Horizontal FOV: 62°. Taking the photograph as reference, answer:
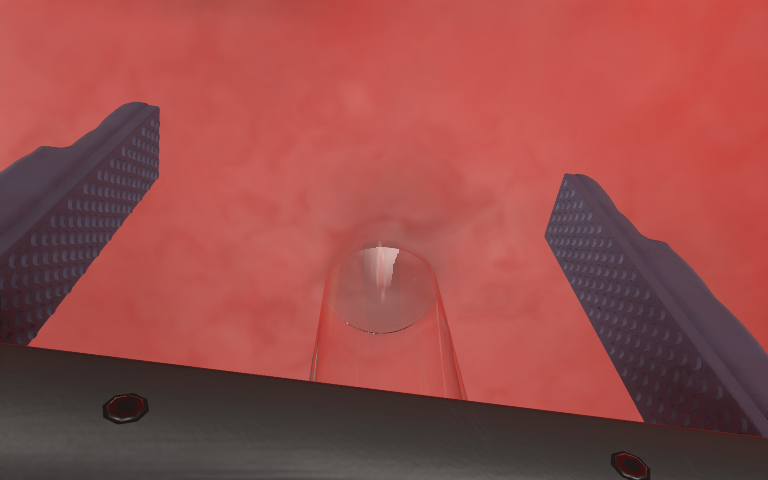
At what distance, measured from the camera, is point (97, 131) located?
0.547ft

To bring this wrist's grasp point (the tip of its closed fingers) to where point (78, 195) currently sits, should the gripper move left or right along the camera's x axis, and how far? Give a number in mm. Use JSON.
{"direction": "left", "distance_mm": 61}

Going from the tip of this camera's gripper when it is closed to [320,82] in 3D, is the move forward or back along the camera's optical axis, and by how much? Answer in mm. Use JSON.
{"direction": "forward", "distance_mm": 102}

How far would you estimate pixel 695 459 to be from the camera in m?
0.08

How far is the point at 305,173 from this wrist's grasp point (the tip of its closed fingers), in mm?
129

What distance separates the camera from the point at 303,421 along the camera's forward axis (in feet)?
0.24

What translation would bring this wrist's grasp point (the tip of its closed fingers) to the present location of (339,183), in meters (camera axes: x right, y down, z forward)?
(-0.016, -0.008, 0.127)

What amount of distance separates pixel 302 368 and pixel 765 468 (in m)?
0.33

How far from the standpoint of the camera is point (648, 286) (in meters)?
0.15

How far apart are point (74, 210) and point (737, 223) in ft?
1.10

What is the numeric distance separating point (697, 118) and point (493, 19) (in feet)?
0.39

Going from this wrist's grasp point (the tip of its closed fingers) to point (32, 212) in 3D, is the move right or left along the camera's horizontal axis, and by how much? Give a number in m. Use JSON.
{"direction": "left", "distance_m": 0.062}

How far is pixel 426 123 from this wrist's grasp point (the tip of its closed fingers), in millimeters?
122

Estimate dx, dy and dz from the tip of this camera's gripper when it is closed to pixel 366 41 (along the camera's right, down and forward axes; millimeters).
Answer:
(-1, -72, 94)

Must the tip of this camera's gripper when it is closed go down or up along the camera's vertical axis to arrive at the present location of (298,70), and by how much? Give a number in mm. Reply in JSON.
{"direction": "up", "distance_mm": 60}

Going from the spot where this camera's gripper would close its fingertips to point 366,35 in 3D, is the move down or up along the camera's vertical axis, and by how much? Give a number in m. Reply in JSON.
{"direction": "up", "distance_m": 0.075}

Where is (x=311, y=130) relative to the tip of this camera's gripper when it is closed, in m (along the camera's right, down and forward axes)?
(-0.030, -0.034, 0.113)

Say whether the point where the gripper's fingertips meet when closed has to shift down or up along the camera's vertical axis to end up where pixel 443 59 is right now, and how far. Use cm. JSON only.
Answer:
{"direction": "up", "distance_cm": 6.5}

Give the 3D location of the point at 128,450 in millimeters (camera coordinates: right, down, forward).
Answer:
(-26, 21, 65)

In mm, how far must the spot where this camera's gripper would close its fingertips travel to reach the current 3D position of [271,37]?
127
